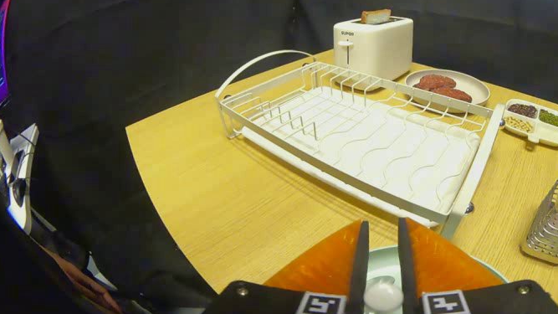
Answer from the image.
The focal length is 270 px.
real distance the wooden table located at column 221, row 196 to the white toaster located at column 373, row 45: 0.425m.
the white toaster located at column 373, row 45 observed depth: 0.481m.
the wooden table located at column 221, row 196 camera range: 0.390m.
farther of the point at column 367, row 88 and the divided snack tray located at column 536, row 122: The point at column 367, row 88.
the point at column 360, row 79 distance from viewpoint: 0.528m.
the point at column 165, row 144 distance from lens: 0.535m.
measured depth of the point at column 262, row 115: 0.528m.
